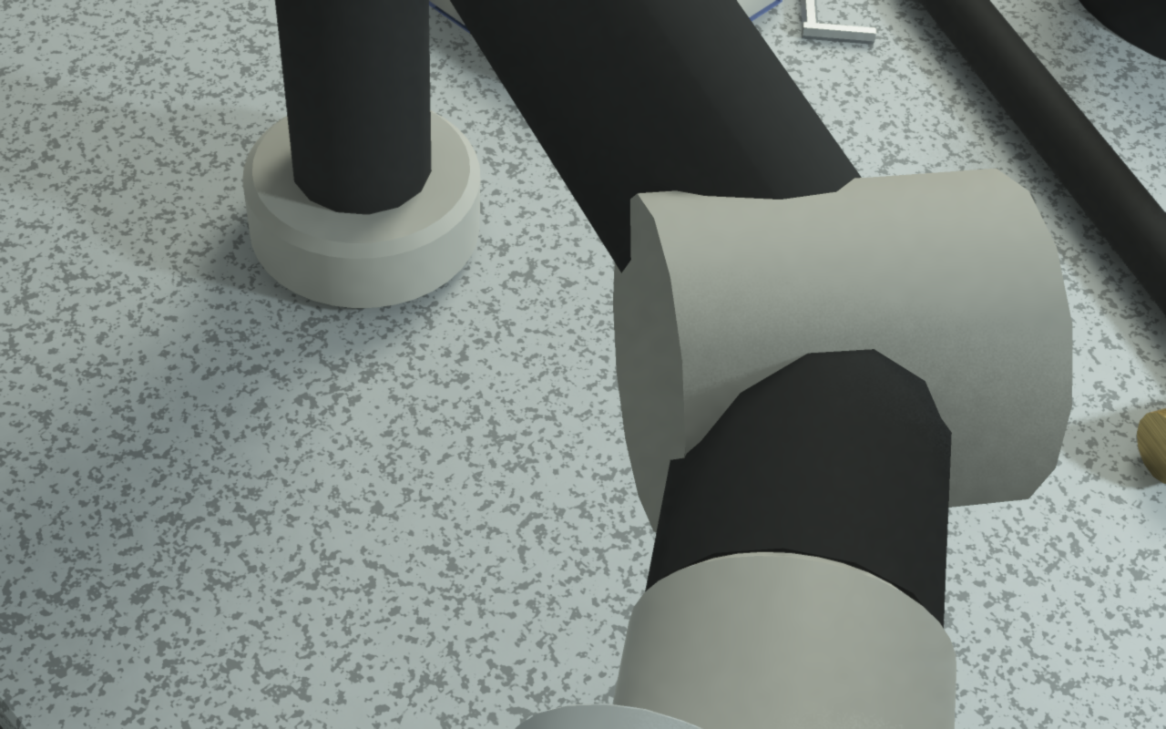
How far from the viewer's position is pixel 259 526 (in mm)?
538

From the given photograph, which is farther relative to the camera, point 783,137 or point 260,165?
point 260,165

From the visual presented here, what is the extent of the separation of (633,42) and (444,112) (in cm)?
36.9

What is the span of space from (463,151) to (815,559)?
38.5cm

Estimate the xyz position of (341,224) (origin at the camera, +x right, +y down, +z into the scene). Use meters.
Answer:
(-0.090, -0.052, 0.584)

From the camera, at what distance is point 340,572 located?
0.528 metres

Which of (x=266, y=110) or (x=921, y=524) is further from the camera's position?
(x=266, y=110)

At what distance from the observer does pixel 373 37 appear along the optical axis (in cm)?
52.8

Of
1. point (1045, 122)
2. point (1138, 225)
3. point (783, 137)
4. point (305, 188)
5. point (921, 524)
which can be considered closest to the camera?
point (921, 524)

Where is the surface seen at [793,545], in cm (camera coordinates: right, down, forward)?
(3.5, 3.0, 25.8)

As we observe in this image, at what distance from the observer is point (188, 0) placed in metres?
0.718

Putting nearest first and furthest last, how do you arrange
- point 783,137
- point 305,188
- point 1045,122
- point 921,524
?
point 921,524 < point 783,137 < point 305,188 < point 1045,122

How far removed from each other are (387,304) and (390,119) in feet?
0.253

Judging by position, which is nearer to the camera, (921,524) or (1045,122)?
(921,524)

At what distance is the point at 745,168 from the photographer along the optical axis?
1.012ft

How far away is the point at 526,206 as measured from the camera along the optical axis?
0.646 meters

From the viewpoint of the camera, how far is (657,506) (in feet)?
1.044

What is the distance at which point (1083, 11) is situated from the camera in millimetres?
755

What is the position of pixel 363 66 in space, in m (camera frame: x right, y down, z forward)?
(-0.074, -0.101, 0.535)

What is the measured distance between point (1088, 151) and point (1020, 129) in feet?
0.130

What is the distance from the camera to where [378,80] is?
1.778 feet

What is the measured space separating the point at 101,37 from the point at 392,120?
0.689 ft

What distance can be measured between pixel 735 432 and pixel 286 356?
336mm
